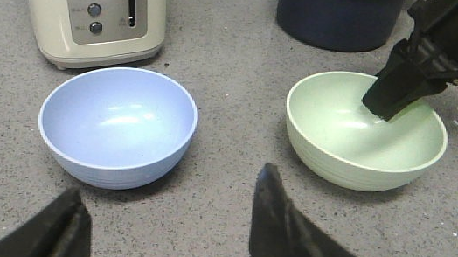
**Question:** Which side edge of the frame is the green bowl @ column 364, row 152 farthest from: left or right?
**Answer:** left

**Question:** Of right or left, which half of the picture contains the blue bowl @ column 117, row 126?
**Answer:** left

